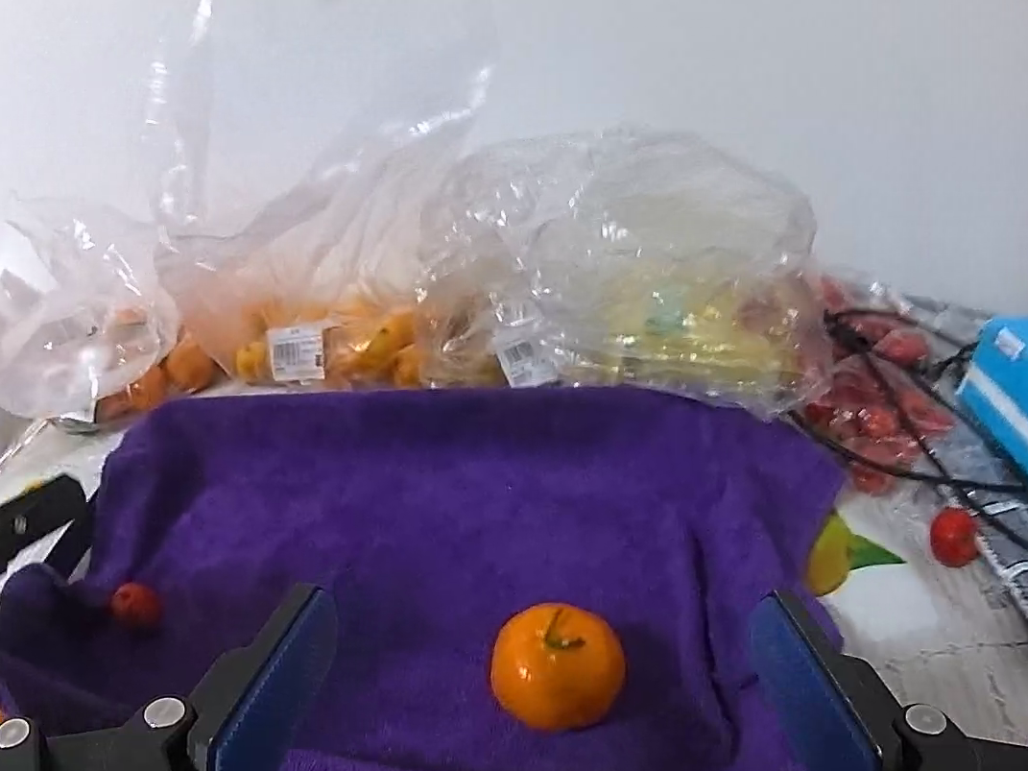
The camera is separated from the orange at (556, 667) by 169 mm.
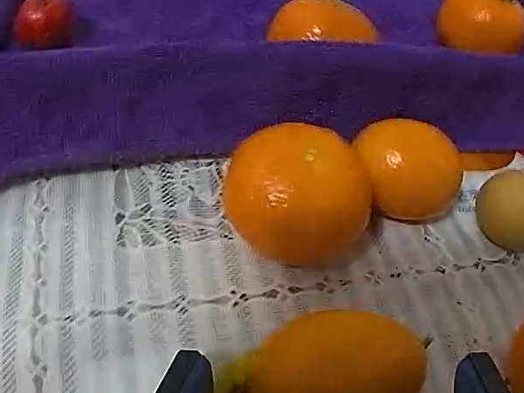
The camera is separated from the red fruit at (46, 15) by 173 mm.
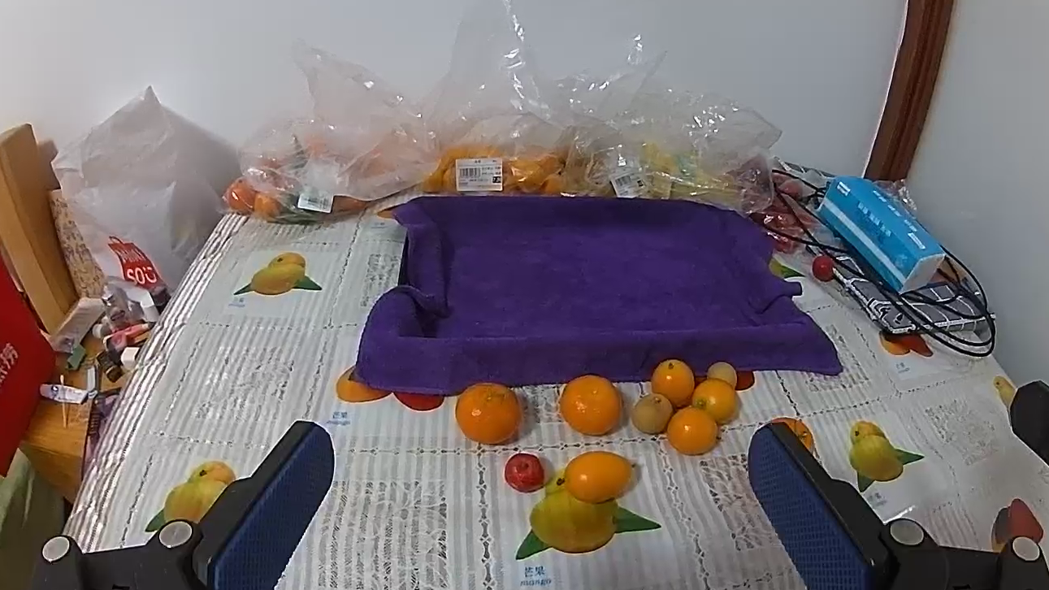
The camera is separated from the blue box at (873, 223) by 478 mm.
